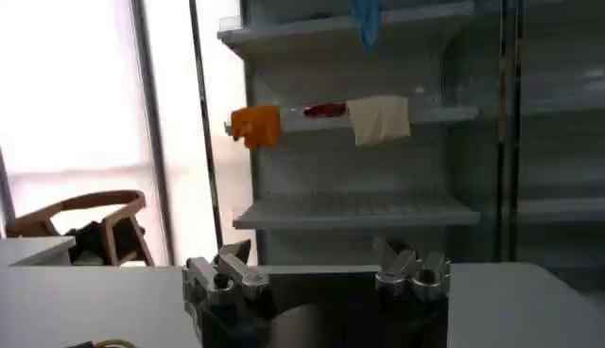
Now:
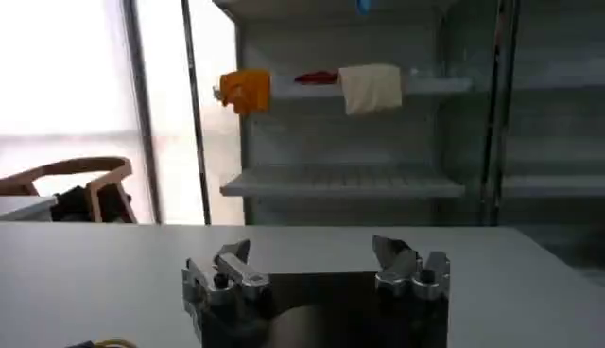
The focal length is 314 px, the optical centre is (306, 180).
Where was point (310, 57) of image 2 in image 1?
[318, 89]
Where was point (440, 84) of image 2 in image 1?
[447, 113]
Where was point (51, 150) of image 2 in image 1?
[68, 186]
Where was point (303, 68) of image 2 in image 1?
[312, 99]
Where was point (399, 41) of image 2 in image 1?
[404, 71]
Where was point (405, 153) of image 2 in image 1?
[415, 180]
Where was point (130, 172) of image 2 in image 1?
[144, 205]
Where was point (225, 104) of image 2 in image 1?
[236, 139]
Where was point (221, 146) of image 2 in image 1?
[233, 177]
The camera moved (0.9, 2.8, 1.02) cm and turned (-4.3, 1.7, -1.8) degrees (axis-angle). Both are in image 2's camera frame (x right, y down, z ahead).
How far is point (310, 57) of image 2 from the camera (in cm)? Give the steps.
Same point in image 1: (318, 89)
Lens distortion: small
With the camera's turn undone = (318, 89) rotated by (4.3, -1.7, 1.8) degrees = (312, 63)
Shift in y = 63 - 57 = 6 px, too small to triangulate
Estimated depth ≈ 146.3 cm
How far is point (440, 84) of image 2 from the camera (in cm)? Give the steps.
Same point in image 1: (447, 113)
Lens distortion: small
With the camera's turn undone = (447, 113) rotated by (4.3, -1.7, 1.8) degrees = (441, 93)
Shift in y = 93 - 84 = 9 px, too small to triangulate
Estimated depth ≈ 108.1 cm
